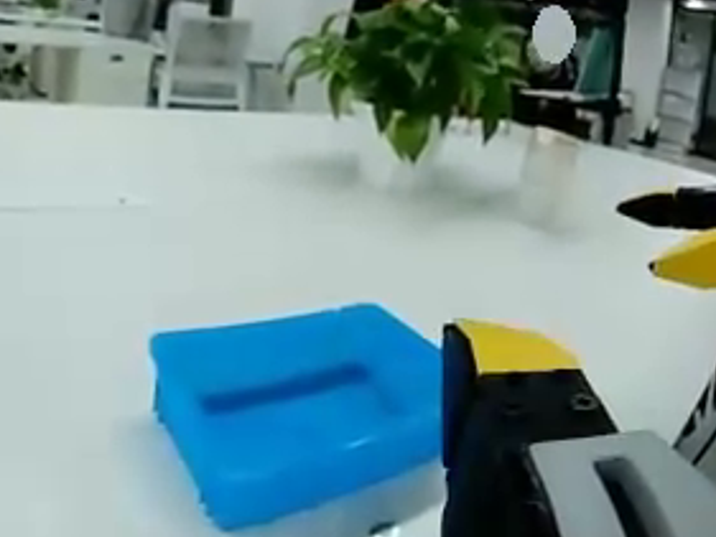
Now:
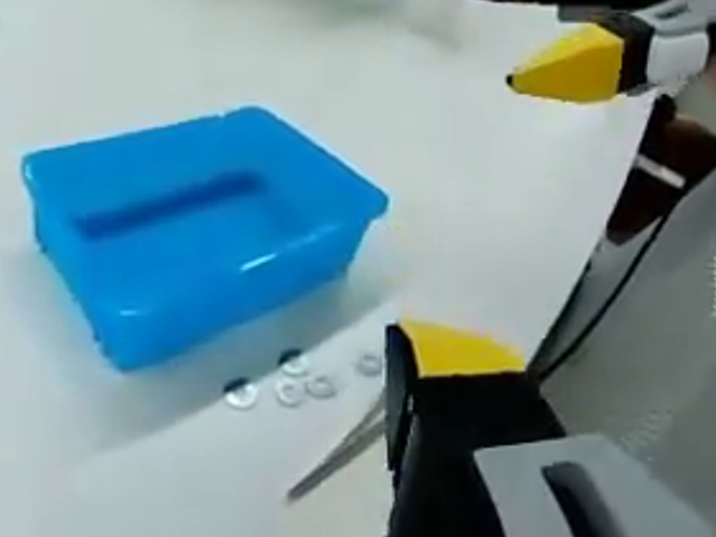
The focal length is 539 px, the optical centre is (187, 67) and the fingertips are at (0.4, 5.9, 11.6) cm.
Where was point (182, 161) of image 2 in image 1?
[298, 350]
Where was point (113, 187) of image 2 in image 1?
[234, 369]
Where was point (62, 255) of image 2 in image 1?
[178, 426]
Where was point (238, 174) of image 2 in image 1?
[348, 364]
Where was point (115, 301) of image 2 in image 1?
[224, 468]
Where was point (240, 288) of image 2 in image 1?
[340, 465]
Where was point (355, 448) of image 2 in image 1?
out of view
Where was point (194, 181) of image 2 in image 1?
[309, 369]
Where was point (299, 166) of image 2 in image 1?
[405, 358]
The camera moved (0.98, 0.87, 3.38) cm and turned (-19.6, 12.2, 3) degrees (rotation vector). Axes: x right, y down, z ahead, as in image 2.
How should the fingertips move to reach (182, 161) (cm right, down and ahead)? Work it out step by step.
Same point in image 1: (298, 350)
Lens distortion: too large to triangulate
Depth ≈ 32.9 cm
Right of the camera = (x - centre x) · depth / focal length = (182 - 187) · 32.9 / 539 = -0.3 cm
Down from the camera = (y - centre y) · depth / focal length = (161 - 67) · 32.9 / 539 = 5.7 cm
Offset = (right, down, depth) - fingertips = (-0.3, 5.7, 32.9) - (0.4, 5.9, 11.6) = (-0.7, -0.2, 21.3) cm
If I closed now, would that point be between the fingertips? no
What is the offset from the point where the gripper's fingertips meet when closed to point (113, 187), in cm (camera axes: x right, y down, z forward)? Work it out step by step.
Same point in image 1: (234, 369)
Lens distortion: too large to triangulate
Depth ≈ 30.5 cm
Right of the camera ≈ -4.3 cm
Down from the camera ≈ 7.0 cm
Offset = (right, down, depth) - fingertips = (-4.3, 7.0, 30.5) - (0.4, 5.9, 11.6) = (-4.7, 1.1, 18.9) cm
If I closed now, would that point be between the fingertips? no
